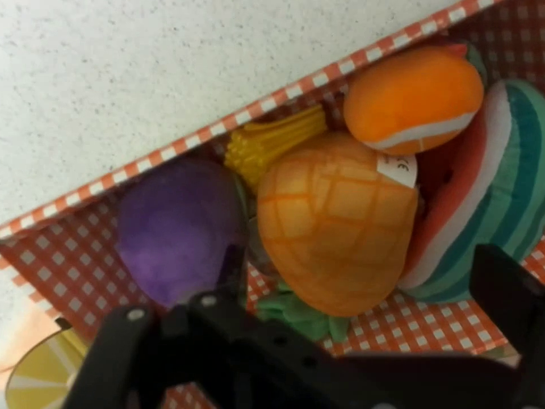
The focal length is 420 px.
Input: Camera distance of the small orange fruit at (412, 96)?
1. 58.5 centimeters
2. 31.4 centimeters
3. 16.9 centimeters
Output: 3.
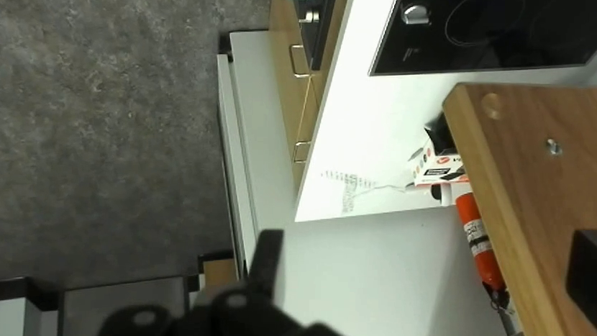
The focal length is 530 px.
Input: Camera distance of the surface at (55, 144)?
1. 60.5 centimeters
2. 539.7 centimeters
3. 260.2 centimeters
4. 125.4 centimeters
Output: 3.
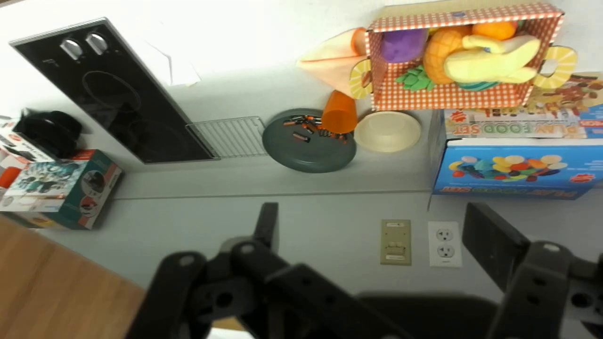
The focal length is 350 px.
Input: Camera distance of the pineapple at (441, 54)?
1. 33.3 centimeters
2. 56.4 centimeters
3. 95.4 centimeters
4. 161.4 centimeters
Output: 2.
